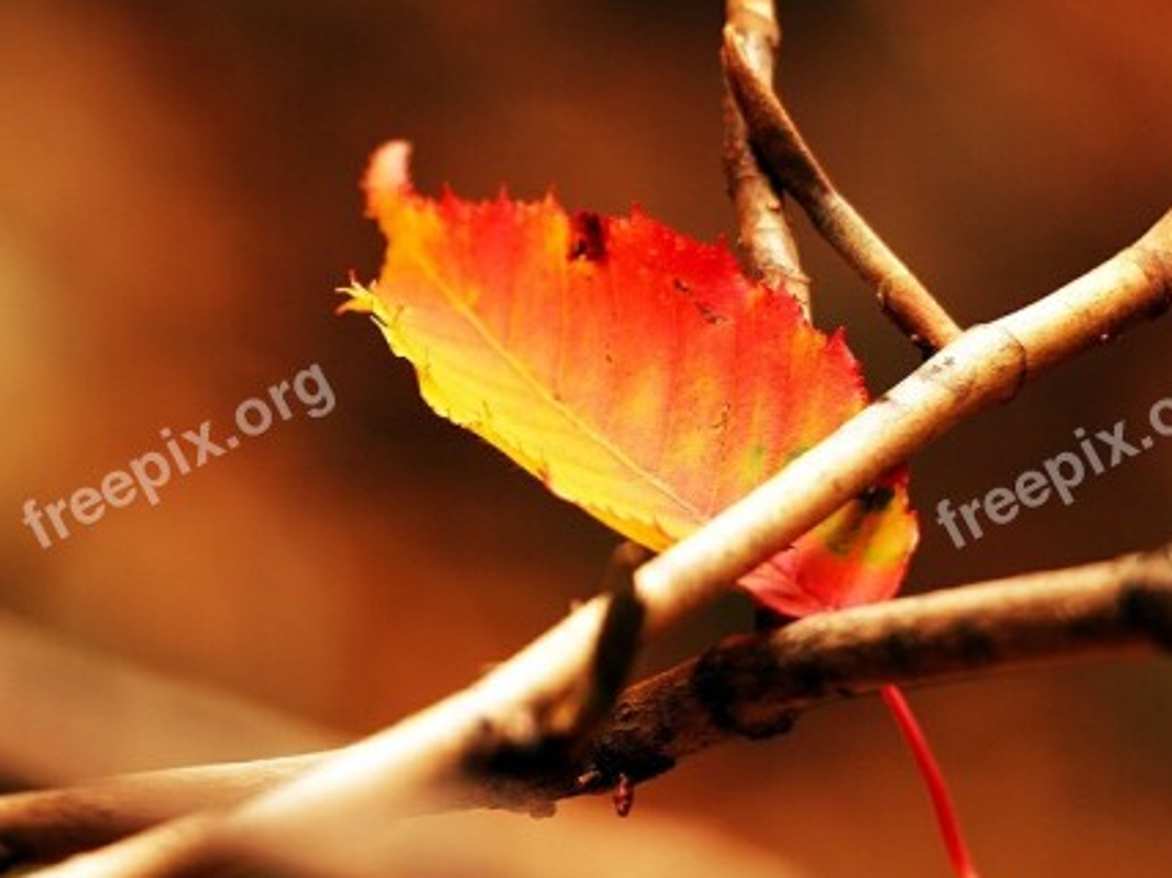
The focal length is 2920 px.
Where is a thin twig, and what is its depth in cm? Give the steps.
Location: (833, 207)
Edge pixels: (725, 39), (940, 347)
Size in pixels = sqrt((940 - 725)^2 + (347 - 39)^2) = 376 px
Actual size ≈ 2.9 cm
Distance from the camera = focal length * actual size / size in pixels = 2920 * 2.9 / 376 = 22.5 cm
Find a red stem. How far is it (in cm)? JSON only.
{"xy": [945, 810], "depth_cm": 22.3}
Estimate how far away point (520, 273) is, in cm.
22.8
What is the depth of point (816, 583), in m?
0.21
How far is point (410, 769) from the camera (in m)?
0.19
